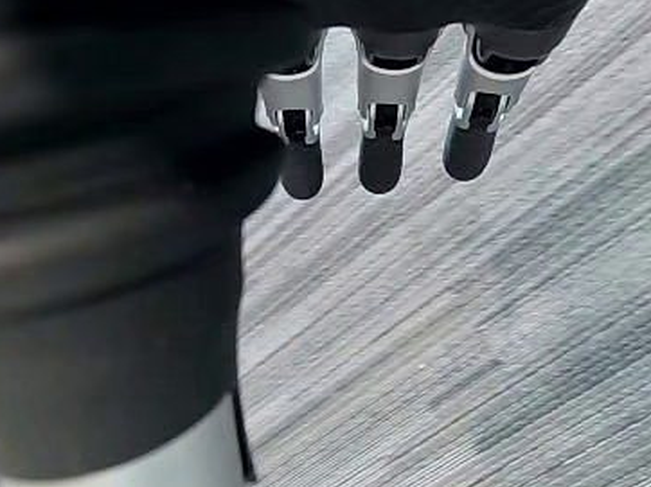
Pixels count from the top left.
Query: How much farther from the camera is the point at (x=259, y=378) than the point at (x=430, y=230)? Use cm. Roughly is fine.
Result: about 11 cm
Query: Please estimate how far the point at (x=495, y=225) lies from the point at (x=259, y=378). Use cm. Roughly is fine.
Result: about 35 cm
Query: Please report the distance between the lens and the point at (x=567, y=389). Use cm. Roughly is fine.
Result: about 53 cm
Query: What distance is the point at (x=495, y=225) from the camera at? Use cm. Roughly is fine.
Result: about 56 cm
Query: Judge whether the point at (x=44, y=439) lies more than 8.7 cm away from the camera.
Result: no
Query: Find the distance between the point at (x=33, y=293) and the camera. Use cm. Roughly is fine.
Result: about 5 cm
Query: Depth reading at the point at (x=205, y=338)? Use cm. Roughly is fine.
Result: about 7 cm
